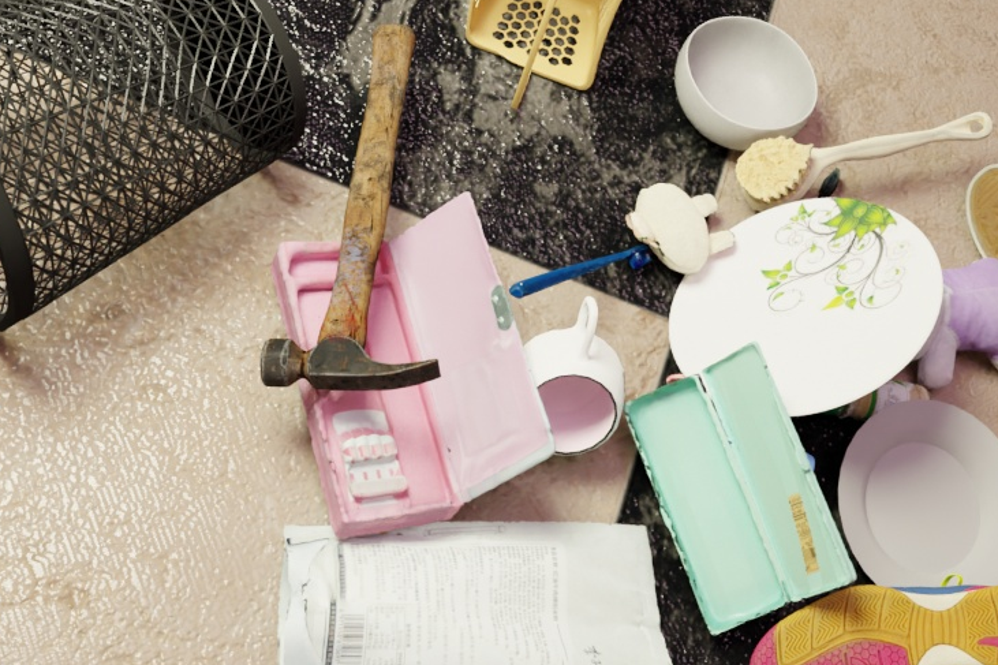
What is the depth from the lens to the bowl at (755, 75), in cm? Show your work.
Edges: (674, 81), (818, 82)
Actual size across the line of sight ≈ 13.5 cm
Apparent size = √((818 − 674)² + (82 − 81)²) = 144 px
Focal length ≈ 1250 px
Depth = focal length × actual size / apparent size = 1250 × 13.5 / 144 = 117.2 cm
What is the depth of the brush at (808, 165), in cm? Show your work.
Edges: (737, 181), (984, 112)
Actual size across the line of sight ≈ 23.8 cm
Apparent size = √((984 − 737)² + (181 − 112)²) = 256 px
Depth = focal length × actual size / apparent size = 1250 × 23.8 / 256 = 116.2 cm
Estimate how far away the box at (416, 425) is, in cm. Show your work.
Edges: (331, 242), (409, 526)
Actual size across the line of sight ≈ 21.8 cm
Apparent size = √((409 − 331)² + (526 − 242)²) = 295 px
Depth = focal length × actual size / apparent size = 1250 × 21.8 / 295 = 92.4 cm
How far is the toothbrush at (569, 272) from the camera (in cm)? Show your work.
Edges: (511, 295), (651, 253)
Actual size across the line of sight ≈ 11.7 cm
Apparent size = √((651 − 511)² + (295 − 253)²) = 146 px
Depth = focal length × actual size / apparent size = 1250 × 11.7 / 146 = 100.2 cm
